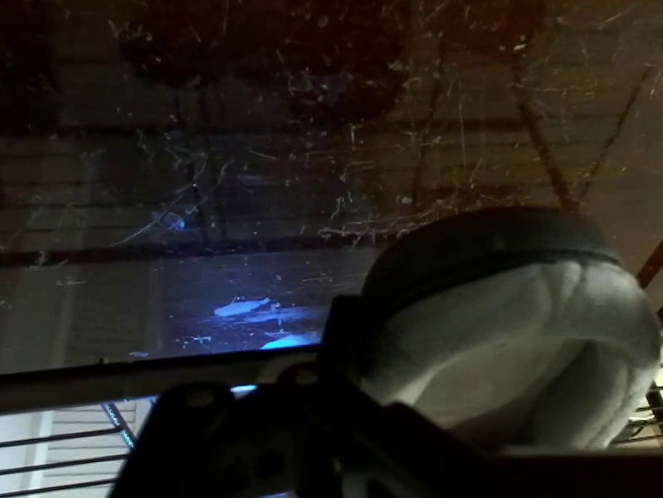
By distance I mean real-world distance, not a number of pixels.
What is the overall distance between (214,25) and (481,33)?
12.5 cm

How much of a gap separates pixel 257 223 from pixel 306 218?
31mm

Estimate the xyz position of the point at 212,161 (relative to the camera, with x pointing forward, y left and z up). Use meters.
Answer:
(0.340, 0.064, 0.048)

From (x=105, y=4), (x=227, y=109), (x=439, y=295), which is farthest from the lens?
(x=227, y=109)

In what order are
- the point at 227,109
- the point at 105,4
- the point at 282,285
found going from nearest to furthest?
1. the point at 105,4
2. the point at 227,109
3. the point at 282,285

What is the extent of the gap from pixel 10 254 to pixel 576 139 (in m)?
0.350

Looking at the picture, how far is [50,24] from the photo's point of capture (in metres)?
0.268

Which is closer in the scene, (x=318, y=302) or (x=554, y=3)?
(x=554, y=3)

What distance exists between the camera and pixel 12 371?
511mm

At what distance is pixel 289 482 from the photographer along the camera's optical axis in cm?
11.8

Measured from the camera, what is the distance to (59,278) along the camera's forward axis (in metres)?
0.414

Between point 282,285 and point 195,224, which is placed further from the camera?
point 282,285

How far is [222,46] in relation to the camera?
0.282 meters

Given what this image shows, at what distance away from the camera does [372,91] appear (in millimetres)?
309

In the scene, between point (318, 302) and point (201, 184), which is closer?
point (201, 184)

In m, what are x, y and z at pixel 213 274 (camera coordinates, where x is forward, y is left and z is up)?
(0.428, 0.080, -0.018)

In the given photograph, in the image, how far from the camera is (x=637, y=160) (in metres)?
0.371

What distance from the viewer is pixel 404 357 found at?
0.147m

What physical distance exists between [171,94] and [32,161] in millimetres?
86

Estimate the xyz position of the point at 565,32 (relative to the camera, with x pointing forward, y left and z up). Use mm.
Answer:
(287, -117, 109)

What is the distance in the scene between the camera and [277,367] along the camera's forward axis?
0.233m

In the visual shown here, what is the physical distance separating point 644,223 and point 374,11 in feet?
0.928

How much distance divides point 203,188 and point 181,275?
8.9cm
